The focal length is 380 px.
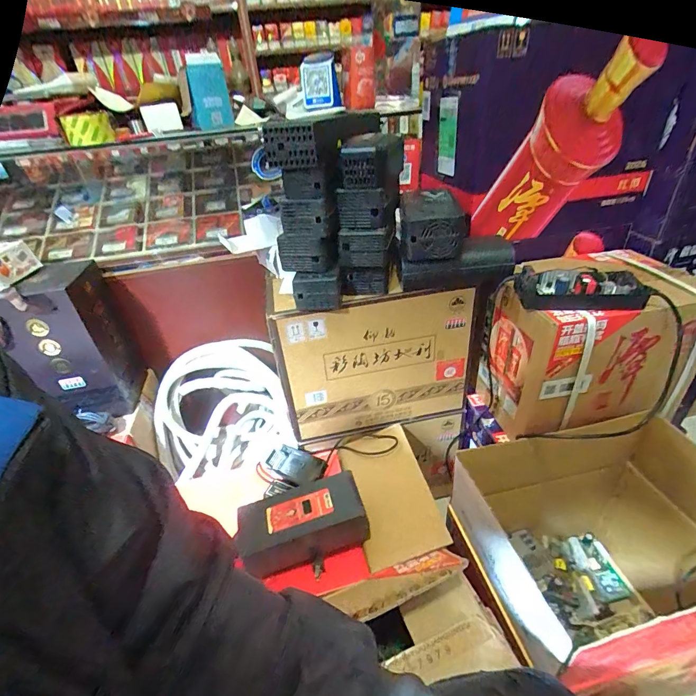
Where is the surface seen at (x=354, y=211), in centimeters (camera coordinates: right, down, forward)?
(0.9, -21.2, 59.0)

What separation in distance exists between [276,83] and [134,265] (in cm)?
111.5

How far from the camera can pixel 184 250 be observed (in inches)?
38.60

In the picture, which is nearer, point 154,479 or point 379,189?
point 154,479

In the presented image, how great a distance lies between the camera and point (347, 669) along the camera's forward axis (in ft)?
0.840

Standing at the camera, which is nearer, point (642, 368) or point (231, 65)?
point (642, 368)

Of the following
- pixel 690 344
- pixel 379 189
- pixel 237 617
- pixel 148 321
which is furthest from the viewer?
pixel 148 321

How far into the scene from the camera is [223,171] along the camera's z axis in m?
1.133

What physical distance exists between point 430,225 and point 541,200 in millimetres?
275

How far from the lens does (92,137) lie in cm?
76.8

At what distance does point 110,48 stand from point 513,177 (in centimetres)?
187.7

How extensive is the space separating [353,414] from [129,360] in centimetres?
63.1

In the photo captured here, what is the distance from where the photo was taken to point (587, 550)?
2.712 feet

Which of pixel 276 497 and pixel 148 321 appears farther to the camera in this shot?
pixel 148 321

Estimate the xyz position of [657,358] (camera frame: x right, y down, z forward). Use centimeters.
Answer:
(51.4, 1.7, 63.1)

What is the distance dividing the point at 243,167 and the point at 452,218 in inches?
29.55

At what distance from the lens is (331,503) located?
2.072 ft

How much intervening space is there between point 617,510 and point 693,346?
0.382 m

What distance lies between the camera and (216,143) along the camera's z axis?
110.2 cm

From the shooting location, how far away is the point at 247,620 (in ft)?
0.895

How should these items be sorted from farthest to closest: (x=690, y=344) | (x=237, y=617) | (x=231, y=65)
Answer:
(x=231, y=65) → (x=690, y=344) → (x=237, y=617)

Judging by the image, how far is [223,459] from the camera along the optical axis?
115.6 centimetres

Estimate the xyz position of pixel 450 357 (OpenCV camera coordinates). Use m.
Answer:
(0.206, 0.019, 0.761)
